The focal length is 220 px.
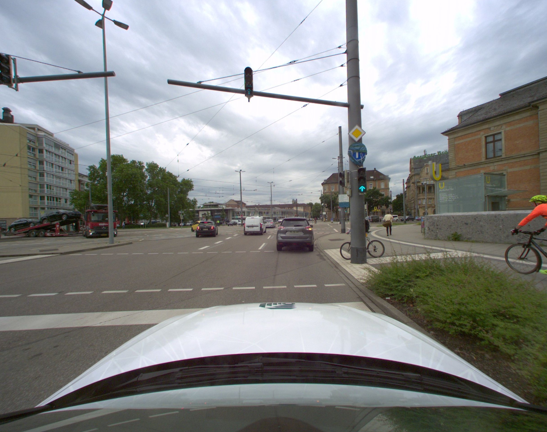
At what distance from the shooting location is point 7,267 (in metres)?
7.48

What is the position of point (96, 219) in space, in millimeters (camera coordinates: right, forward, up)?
(-19069, 23551, -444)

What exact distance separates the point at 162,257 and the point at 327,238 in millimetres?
11813

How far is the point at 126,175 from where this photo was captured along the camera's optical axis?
5424 cm

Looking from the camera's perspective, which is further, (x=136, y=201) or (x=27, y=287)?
(x=136, y=201)

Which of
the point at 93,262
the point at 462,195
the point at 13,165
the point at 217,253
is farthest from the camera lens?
the point at 13,165

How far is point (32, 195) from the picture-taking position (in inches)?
1946

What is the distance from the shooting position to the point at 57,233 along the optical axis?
27.8 m

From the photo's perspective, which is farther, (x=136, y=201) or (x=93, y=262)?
(x=136, y=201)

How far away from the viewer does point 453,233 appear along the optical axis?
36.6 feet

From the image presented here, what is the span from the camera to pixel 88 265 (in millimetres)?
7614

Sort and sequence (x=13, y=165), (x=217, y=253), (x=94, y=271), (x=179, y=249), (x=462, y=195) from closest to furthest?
(x=94, y=271) < (x=217, y=253) < (x=179, y=249) < (x=462, y=195) < (x=13, y=165)

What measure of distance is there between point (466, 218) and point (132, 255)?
52.4 feet

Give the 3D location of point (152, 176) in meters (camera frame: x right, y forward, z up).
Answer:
(-36.32, 65.98, 11.57)

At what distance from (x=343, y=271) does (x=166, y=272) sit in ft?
17.1

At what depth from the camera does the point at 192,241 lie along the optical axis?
1605 cm

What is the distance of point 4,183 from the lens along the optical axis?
45789mm

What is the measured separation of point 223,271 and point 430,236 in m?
11.9

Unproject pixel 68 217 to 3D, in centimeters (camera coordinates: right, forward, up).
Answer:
(-2676, 2853, -23)

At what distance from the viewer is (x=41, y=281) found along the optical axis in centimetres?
565

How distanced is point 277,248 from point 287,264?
2.96m

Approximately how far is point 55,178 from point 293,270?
74285mm

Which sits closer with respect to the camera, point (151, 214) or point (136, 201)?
point (136, 201)
